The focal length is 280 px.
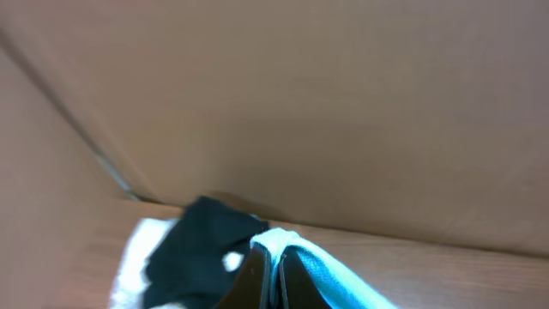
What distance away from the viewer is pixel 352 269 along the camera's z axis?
574mm

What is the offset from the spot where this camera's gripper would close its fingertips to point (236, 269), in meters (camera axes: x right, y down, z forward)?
(-0.064, 0.153, 0.362)

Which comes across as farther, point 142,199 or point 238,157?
point 142,199

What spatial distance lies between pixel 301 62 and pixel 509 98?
9.09 inches

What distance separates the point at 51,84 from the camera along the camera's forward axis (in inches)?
18.44

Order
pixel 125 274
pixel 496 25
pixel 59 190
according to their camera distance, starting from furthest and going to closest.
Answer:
pixel 59 190
pixel 125 274
pixel 496 25

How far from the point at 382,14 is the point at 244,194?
0.436 metres

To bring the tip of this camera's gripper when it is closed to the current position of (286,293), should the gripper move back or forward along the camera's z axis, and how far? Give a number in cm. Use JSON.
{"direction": "back", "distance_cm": 3.5}

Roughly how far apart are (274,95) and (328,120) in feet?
0.268

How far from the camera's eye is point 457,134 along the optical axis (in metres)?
0.354

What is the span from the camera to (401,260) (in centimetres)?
57.7

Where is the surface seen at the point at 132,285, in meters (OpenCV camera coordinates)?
(-0.251, 0.228, 0.485)

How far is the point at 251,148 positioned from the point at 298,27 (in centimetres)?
22.6

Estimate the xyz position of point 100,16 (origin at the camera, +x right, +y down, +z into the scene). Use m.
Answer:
(-0.217, -0.172, 0.343)

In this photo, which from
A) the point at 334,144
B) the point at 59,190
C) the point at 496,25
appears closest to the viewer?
the point at 496,25

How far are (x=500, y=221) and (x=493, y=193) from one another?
0.099 m

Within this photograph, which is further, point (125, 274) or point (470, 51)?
point (125, 274)

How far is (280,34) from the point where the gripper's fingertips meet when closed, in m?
0.266

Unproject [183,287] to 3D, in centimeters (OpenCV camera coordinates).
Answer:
(-14.5, 20.7, 43.3)

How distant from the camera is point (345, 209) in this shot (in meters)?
0.559

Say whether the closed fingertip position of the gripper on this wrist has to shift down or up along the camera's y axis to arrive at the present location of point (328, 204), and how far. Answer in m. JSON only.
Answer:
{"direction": "down", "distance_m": 0.065}

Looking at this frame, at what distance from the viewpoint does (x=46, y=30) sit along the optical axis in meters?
0.380

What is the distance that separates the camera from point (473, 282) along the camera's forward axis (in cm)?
53.7

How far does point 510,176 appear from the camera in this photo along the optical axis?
0.393 m

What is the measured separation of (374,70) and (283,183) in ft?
0.935

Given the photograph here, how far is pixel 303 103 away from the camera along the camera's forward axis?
0.370 m

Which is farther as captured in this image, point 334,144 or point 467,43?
point 334,144
